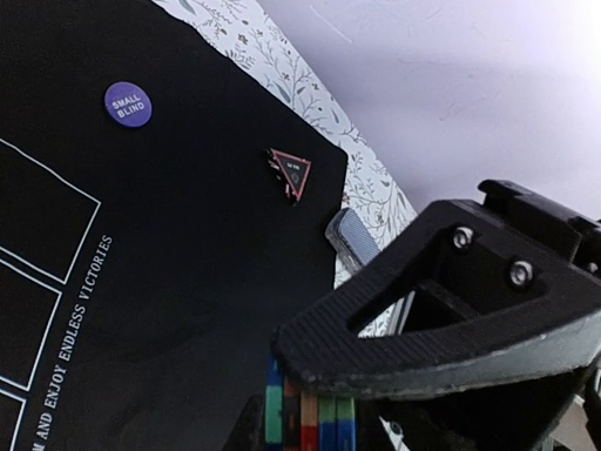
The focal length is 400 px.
Measured from the camera, is the spot at pixel (99, 145) farther than the spot at pixel (487, 289)? Answer yes or no.
=> Yes
Give the 3D distance separating the spot at pixel (571, 2) and the spot at pixel (99, 145).
=> 60.6 cm
Which is at a greater distance from the camera, the spot at pixel (366, 39) or the spot at pixel (579, 330)?
=> The spot at pixel (366, 39)
please estimate depth for the spot at pixel (571, 2)
=> 41.0 cm
Work out how far the spot at pixel (308, 204) is from the camera's viewpoint.
=> 45.6 cm
